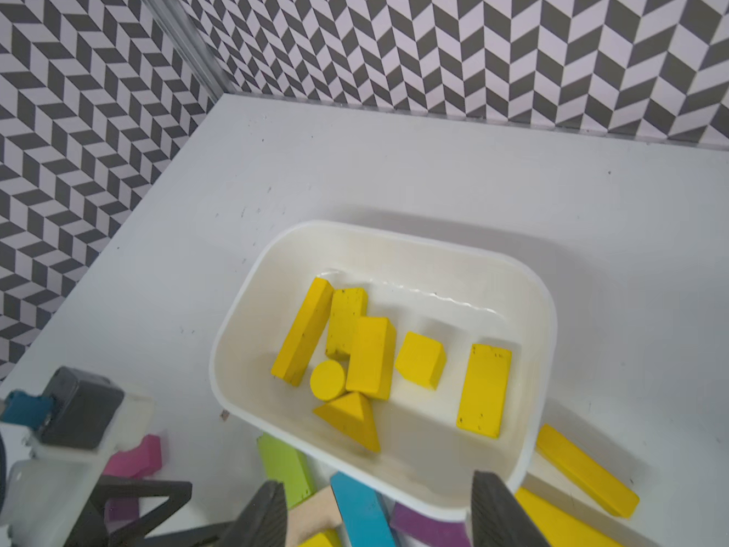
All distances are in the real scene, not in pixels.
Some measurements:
**Question:** Find the distance between point (332, 515) and point (612, 363).
**Answer:** ~23.1 cm

**Question:** farther from camera: point (588, 440) or point (239, 209)?
**Answer:** point (239, 209)

**Question:** how far apart point (239, 209) and point (391, 464)
**Answer:** ~33.5 cm

